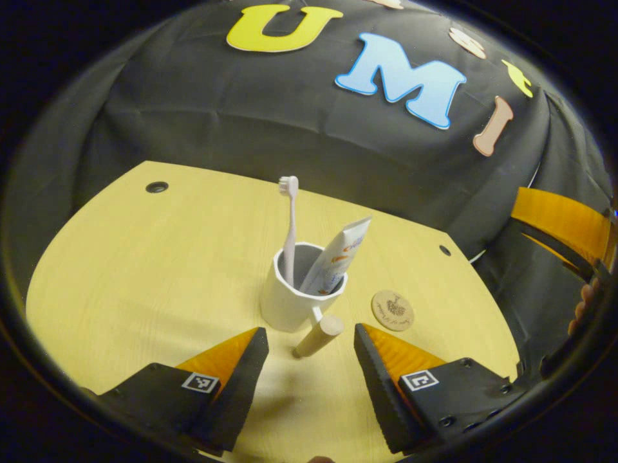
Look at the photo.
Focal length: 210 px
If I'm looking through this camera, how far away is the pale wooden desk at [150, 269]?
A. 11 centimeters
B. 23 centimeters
B

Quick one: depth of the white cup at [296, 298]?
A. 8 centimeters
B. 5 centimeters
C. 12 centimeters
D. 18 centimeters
D

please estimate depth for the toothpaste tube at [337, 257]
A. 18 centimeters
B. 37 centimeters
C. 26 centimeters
A

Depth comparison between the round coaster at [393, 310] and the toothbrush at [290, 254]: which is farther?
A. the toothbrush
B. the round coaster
B

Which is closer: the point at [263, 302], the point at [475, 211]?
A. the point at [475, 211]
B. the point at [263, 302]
B

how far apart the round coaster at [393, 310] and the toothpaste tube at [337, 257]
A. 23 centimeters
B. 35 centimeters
A

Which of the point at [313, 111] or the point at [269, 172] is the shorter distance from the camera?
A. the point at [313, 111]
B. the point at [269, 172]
A

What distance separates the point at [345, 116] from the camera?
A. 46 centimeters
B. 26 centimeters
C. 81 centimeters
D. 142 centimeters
A

